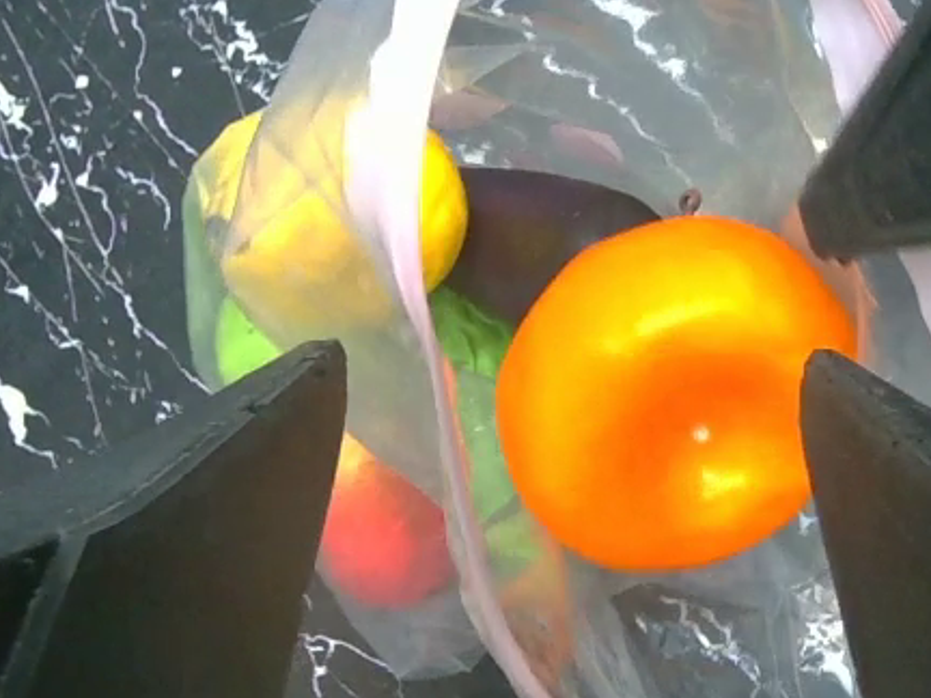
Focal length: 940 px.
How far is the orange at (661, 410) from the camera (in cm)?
19.6
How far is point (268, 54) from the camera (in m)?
0.431
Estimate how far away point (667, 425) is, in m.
0.188
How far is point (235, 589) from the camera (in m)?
0.104
